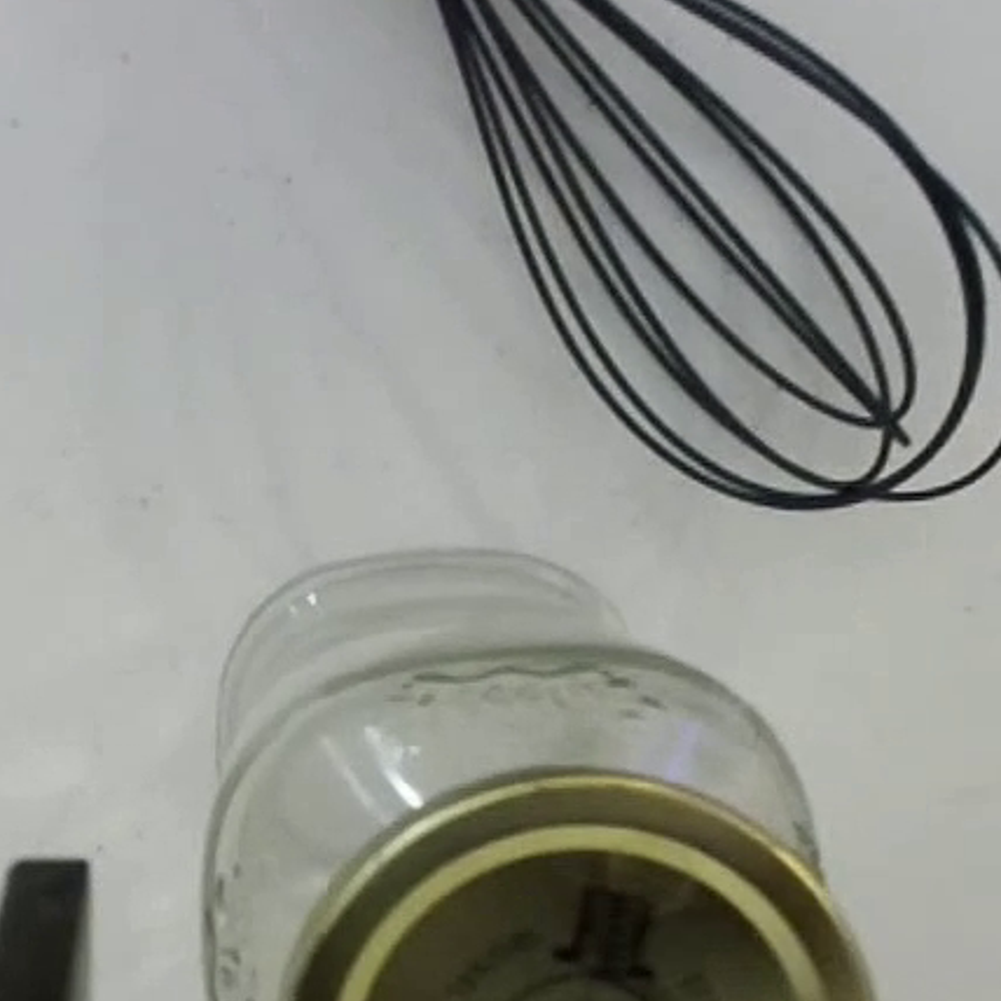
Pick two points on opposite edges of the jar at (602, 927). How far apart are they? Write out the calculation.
Physical size ≈ 7.5 cm
Opposite edges: (207, 937), (841, 921)
Apparent size = sqrt((841 - 207)^2 + (937 - 921)^2) = 634 px
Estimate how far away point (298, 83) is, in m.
0.328
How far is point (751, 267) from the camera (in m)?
0.331
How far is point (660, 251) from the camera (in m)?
0.332
